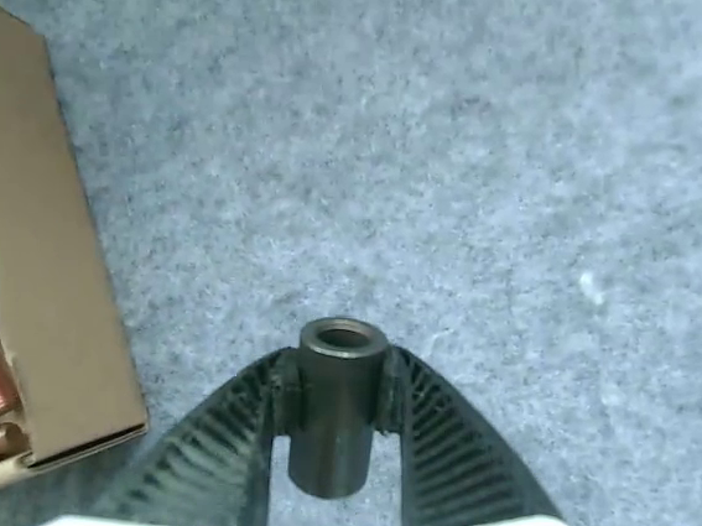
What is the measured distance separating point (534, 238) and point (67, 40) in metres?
0.179

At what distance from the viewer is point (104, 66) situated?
0.201 metres

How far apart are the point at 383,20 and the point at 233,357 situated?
117 mm

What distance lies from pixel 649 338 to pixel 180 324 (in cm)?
14.2

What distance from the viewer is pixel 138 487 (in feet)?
0.256

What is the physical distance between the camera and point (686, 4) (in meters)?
0.152

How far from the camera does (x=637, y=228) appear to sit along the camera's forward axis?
15.2 centimetres

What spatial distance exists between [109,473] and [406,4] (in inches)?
7.12

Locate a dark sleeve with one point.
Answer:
[336, 411]

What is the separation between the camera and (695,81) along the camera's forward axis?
0.151 metres

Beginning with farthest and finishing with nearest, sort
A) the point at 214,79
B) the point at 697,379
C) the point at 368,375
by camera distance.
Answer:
the point at 214,79, the point at 697,379, the point at 368,375

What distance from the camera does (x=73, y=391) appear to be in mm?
160

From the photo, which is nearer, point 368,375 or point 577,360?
point 368,375

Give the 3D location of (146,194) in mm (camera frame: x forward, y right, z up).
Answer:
(194, -70, 23)

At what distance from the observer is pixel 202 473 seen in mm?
82

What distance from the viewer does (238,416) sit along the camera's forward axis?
3.73 inches

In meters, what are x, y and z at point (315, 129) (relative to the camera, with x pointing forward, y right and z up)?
(0.179, -0.011, 0.043)

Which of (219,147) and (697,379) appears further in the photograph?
(219,147)
